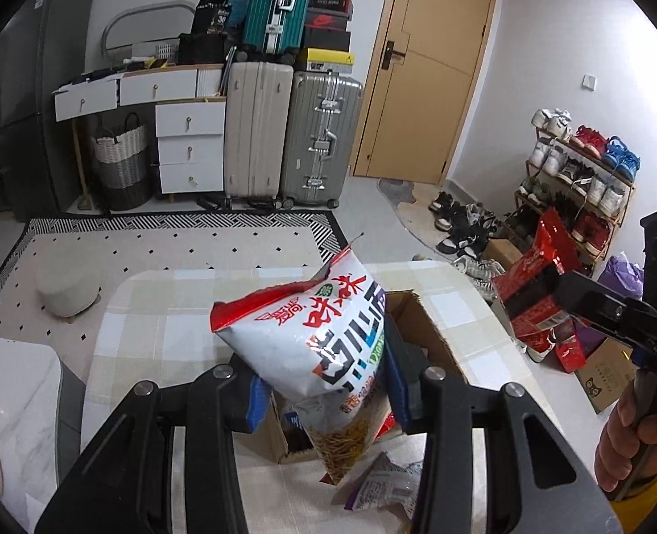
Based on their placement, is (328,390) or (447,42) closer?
(328,390)

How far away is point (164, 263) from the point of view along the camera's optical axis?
1.295 m

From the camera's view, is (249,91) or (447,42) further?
(447,42)

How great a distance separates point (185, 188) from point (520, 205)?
278.2cm

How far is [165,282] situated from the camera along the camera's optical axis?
1.586ft

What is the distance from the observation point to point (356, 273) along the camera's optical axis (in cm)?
11.1

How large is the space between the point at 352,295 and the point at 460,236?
222.6cm

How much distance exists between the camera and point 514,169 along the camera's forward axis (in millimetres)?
2109

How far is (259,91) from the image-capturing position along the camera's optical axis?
134.5cm

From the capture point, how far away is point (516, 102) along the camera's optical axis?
73.26 inches

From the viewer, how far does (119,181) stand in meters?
1.384

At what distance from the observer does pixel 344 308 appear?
0.317 ft

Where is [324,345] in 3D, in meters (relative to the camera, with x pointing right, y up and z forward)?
(-0.001, -0.025, 0.084)

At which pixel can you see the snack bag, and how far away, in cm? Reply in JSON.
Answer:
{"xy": [306, 340], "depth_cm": 8.3}

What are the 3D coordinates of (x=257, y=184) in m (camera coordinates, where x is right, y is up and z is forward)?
(-0.494, 0.568, 1.787)

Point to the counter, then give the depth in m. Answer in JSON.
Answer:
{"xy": [159, 308], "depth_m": 0.435}

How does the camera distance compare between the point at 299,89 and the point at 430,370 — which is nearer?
the point at 430,370

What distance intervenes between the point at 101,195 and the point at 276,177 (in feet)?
4.555

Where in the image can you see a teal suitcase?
(278, 10)

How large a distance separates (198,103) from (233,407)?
1748mm
